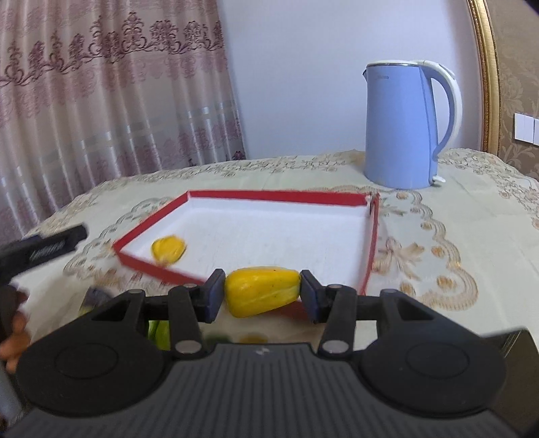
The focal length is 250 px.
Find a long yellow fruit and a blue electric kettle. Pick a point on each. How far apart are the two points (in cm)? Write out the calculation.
Long yellow fruit: at (263, 289), depth ≈ 12.2 cm
Blue electric kettle: at (404, 125), depth ≈ 35.7 cm
Gap across the image ≈ 30.5 cm
Depth gap = 35.7 - 12.2 = 23.5 cm
Distance = √(gap across the image² + depth gap²) = √(30.5² + 23.5²) = 38.5 cm
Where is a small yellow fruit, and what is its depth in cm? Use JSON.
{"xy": [167, 247], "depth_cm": 29.9}
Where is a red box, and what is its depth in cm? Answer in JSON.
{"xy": [276, 194], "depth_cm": 37.1}
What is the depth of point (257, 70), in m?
1.157
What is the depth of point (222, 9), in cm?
105.3
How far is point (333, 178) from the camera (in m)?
0.485
